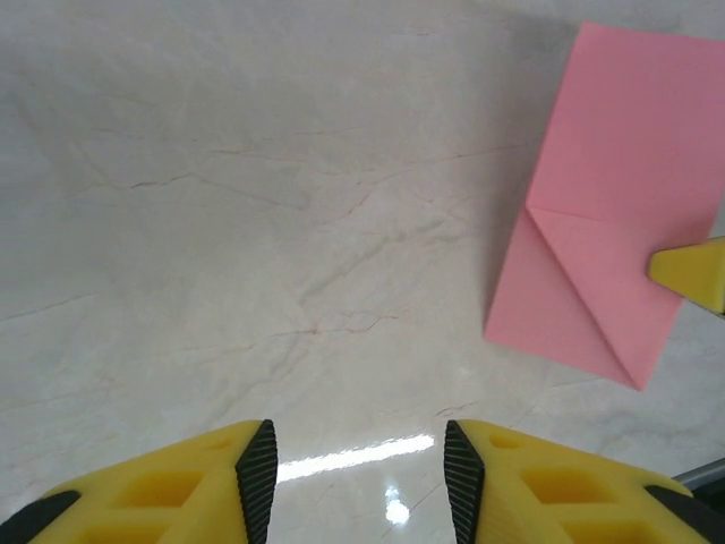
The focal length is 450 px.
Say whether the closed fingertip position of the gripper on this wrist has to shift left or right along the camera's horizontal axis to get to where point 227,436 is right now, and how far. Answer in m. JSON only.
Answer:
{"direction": "left", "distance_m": 0.024}

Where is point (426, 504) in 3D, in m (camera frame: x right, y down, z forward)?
(0.043, 0.140, 0.268)

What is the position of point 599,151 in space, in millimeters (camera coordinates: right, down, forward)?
(135, -68, 245)

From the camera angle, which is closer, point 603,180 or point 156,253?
point 156,253

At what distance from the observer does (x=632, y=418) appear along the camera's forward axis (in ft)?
1.142

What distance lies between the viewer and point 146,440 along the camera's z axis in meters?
0.208

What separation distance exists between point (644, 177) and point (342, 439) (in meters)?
0.219

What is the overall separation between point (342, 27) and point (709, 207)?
8.90 inches

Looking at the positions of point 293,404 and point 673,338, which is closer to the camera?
point 293,404

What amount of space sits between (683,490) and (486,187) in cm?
25.5

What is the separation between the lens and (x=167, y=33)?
0.721 ft

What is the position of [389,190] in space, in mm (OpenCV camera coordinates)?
(20, -49, 267)

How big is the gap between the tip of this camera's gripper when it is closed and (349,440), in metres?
0.168

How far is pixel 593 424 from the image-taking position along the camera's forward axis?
32.9cm

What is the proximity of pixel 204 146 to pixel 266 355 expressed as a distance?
0.112m

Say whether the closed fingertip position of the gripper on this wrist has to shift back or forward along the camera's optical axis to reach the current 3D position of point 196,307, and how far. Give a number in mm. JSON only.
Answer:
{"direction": "forward", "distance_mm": 127}

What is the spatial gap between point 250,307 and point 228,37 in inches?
5.60

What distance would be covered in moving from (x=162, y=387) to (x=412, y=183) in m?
0.180

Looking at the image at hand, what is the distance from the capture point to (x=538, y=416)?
1.009 ft

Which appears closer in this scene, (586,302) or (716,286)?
(716,286)

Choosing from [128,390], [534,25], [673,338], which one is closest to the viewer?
[128,390]

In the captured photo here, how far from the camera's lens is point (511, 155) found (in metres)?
0.308

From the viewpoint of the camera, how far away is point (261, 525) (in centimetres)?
8.4

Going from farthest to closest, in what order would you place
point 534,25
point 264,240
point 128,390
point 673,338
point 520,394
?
point 673,338 → point 534,25 → point 520,394 → point 264,240 → point 128,390

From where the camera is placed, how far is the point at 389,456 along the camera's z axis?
0.259 meters

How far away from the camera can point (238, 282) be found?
0.229 meters

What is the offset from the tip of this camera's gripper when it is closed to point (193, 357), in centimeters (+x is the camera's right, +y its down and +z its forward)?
(-8.1, 0.6, 12.5)
